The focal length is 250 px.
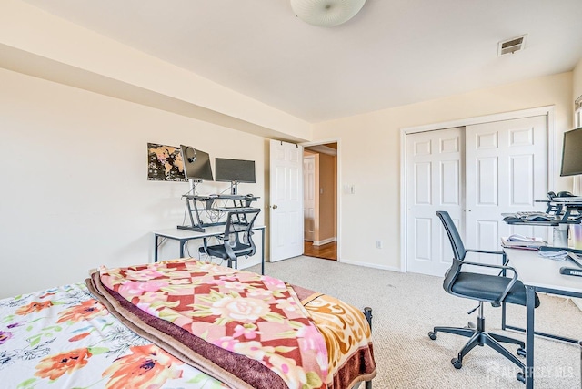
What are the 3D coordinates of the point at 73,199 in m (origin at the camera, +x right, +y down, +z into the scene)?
(-2.04, 0.04, 2.36)

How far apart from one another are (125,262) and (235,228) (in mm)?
1200

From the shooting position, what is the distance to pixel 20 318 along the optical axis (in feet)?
3.15

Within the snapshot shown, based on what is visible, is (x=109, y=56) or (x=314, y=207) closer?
(x=109, y=56)

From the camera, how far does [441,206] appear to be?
352cm

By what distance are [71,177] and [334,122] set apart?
12.0 feet

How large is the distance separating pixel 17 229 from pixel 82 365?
2.21m

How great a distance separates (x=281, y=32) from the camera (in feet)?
6.79

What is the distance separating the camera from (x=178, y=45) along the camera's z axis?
2.24 metres

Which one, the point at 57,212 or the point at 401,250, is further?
the point at 401,250

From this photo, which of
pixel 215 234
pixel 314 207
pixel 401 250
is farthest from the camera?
pixel 314 207

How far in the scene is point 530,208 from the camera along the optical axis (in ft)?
9.64

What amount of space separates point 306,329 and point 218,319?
1.01 ft

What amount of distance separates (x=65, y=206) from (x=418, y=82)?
154 inches

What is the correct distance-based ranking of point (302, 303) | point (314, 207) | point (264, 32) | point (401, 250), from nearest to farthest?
point (302, 303) < point (264, 32) < point (401, 250) < point (314, 207)

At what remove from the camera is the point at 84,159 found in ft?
7.95

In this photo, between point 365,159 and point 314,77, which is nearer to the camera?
point 314,77

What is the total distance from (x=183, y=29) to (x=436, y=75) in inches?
103

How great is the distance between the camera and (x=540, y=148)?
2893mm

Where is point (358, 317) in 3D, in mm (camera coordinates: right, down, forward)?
(287, 521, 1071)

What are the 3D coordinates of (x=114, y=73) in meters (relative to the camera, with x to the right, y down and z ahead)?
(-1.52, -1.04, 2.17)

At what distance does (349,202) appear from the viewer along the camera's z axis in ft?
14.0

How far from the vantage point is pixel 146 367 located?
2.18ft
